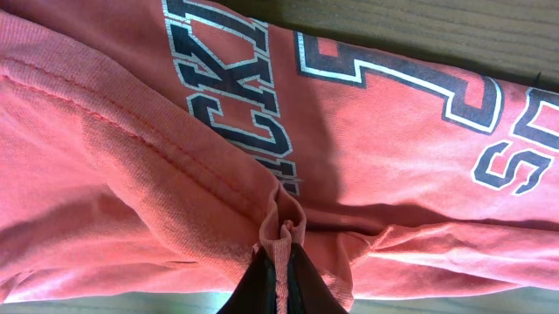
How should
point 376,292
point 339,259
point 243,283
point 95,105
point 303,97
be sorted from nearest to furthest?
point 243,283
point 95,105
point 303,97
point 339,259
point 376,292

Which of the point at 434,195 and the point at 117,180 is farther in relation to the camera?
the point at 434,195

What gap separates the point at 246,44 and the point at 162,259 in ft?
0.441

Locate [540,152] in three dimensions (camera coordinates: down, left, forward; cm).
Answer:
(-0.3, -15.1, 16.4)

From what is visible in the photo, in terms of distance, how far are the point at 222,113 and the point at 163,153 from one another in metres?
0.033

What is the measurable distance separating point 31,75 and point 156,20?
54mm

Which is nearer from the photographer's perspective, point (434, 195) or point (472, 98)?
point (472, 98)

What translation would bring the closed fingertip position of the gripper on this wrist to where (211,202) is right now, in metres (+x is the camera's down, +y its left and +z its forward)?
(-0.013, 0.031, 0.033)

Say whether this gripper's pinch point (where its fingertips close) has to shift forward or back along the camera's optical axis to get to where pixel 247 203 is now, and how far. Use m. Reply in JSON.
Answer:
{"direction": "forward", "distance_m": 0.037}

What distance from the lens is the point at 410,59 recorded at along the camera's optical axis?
5.37 inches

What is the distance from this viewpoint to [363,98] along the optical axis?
0.458ft

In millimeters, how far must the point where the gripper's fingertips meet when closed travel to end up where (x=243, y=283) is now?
31

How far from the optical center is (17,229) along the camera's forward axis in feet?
0.518

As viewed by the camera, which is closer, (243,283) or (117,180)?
(243,283)

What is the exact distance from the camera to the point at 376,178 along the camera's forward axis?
0.534 feet

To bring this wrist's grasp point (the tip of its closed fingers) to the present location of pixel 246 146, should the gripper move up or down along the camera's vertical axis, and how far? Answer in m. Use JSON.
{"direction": "up", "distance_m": 0.040}

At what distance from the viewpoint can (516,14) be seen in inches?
5.35

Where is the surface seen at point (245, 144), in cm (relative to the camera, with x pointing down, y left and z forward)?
(-0.7, 1.8, 14.4)

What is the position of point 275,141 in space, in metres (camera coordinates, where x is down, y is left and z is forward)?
(-0.008, 0.003, 0.146)

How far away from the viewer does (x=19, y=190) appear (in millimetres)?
145

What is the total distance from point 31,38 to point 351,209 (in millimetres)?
175

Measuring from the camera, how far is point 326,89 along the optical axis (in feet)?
0.448

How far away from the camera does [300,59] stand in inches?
5.15

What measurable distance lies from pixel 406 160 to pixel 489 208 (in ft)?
0.255

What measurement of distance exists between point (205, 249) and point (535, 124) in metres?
0.185

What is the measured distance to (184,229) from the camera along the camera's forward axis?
0.400 feet

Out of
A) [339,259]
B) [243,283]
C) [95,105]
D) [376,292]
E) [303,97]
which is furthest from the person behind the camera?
[376,292]
